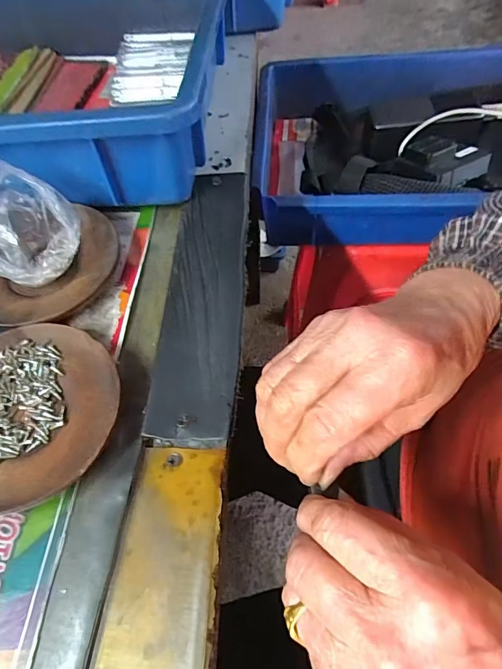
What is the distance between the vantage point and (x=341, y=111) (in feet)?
2.04

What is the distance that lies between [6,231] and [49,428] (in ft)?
0.49

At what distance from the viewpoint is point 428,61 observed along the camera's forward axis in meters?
0.61

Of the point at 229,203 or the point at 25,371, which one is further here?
the point at 229,203

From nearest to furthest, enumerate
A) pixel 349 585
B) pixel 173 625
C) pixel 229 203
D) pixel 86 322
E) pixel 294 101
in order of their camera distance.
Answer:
pixel 349 585 < pixel 173 625 < pixel 86 322 < pixel 229 203 < pixel 294 101

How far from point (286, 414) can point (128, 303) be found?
0.16 metres

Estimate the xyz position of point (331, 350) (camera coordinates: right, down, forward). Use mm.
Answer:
(34, 7, 179)

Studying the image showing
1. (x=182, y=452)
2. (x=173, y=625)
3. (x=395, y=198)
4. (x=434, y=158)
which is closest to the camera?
(x=173, y=625)

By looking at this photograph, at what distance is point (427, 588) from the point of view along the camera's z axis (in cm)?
12.9

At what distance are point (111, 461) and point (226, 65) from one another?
1.437 feet

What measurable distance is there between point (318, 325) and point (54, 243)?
21.4cm

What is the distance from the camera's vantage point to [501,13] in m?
2.10

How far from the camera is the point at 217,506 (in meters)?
0.21

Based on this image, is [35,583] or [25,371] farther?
[25,371]

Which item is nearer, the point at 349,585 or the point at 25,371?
the point at 349,585

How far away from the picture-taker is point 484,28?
6.860ft

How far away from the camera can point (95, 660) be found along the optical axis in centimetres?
17.0

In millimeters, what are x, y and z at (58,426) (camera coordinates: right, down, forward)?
(-110, 53, 230)

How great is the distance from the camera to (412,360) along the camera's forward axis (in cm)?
16.4

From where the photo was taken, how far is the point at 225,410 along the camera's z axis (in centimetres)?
23.3

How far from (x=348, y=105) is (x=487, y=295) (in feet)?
1.76

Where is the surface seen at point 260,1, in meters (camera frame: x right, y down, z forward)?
(0.009, -0.362, 0.496)

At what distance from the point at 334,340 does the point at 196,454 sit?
0.10 meters
